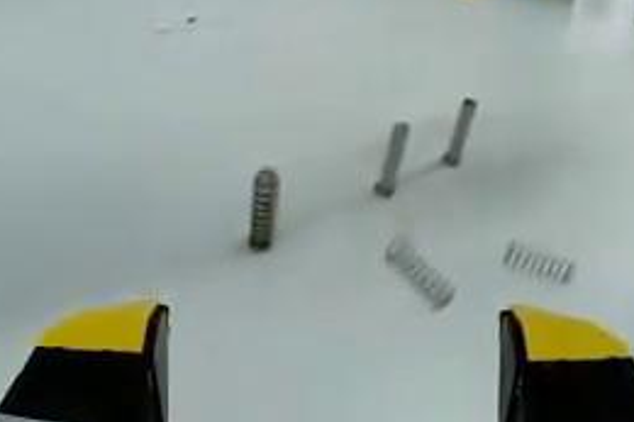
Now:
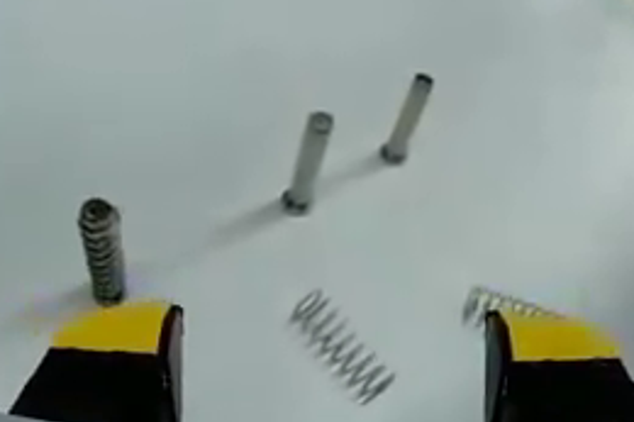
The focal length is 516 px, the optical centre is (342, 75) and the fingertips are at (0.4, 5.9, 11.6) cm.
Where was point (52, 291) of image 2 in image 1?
[204, 252]
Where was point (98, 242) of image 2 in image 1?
[263, 202]
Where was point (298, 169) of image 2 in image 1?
[385, 165]
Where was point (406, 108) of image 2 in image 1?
[458, 125]
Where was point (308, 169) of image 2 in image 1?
[393, 165]
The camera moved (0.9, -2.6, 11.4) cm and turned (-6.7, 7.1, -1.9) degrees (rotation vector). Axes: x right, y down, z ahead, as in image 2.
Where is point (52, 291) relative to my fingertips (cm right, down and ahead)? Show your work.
Match in image 1: (204, 252)
Lens distortion: too large to triangulate
Estimated depth ≈ 18.1 cm
Right of the camera ≈ -12.4 cm
Down from the camera ≈ 9.2 cm
From the fingertips = (right, down, depth) - fingertips = (-12.4, 9.2, 18.1) - (0.4, 5.9, 11.6) = (-12.8, 3.3, 6.5) cm
Between the fingers? no
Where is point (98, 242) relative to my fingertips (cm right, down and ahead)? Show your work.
Match in image 1: (263, 202)
Lens distortion: too large to triangulate
Estimated depth ≈ 16.0 cm
Right of the camera ≈ -8.5 cm
Down from the camera ≈ 5.9 cm
From the fingertips = (right, down, depth) - fingertips = (-8.5, 5.9, 16.0) - (0.4, 5.9, 11.6) = (-8.9, 0.0, 4.4) cm
Between the fingers? no
